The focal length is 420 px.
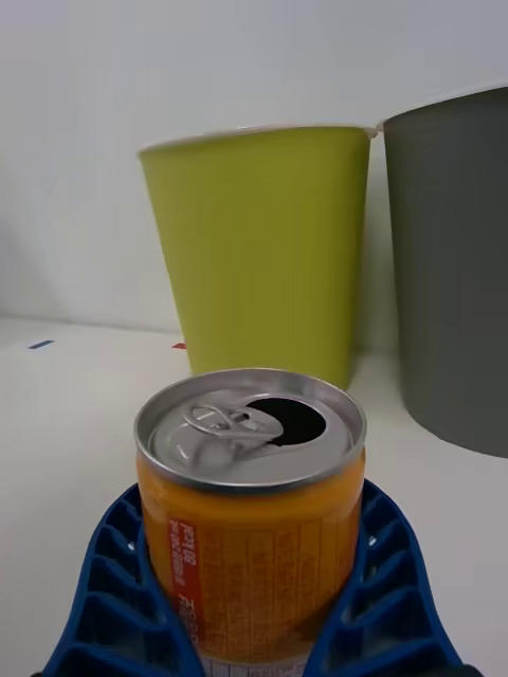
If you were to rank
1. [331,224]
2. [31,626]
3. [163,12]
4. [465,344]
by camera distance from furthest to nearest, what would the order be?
[163,12] > [331,224] > [465,344] > [31,626]

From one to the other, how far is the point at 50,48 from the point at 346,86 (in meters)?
0.39

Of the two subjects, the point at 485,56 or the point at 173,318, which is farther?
the point at 173,318

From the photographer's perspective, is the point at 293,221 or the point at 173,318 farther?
the point at 173,318

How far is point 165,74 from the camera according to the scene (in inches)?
18.87

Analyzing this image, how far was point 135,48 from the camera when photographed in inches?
18.96

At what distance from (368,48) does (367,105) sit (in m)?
0.05

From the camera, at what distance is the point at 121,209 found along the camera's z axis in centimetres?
58.3

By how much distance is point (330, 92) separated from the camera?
1.363 feet

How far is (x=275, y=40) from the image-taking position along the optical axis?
0.42 m

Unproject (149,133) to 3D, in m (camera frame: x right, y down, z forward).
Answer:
(-0.125, -0.261, 0.517)

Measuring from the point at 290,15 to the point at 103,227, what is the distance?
14.29 inches

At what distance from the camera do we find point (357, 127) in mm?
293

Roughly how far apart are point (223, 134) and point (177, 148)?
3.6 cm

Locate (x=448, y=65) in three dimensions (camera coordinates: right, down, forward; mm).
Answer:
(177, -247, 367)

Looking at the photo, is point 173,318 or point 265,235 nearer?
point 265,235

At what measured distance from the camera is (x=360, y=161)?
1.031ft

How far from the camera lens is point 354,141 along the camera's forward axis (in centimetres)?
29.6

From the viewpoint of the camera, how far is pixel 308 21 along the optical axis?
40.2 cm

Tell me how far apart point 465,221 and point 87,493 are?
30.4 cm

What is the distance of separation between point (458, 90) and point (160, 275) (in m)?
0.41

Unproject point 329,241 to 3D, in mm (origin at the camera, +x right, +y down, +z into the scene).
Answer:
(61, -76, 318)

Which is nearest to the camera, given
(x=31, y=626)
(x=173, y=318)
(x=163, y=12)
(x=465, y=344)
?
(x=31, y=626)
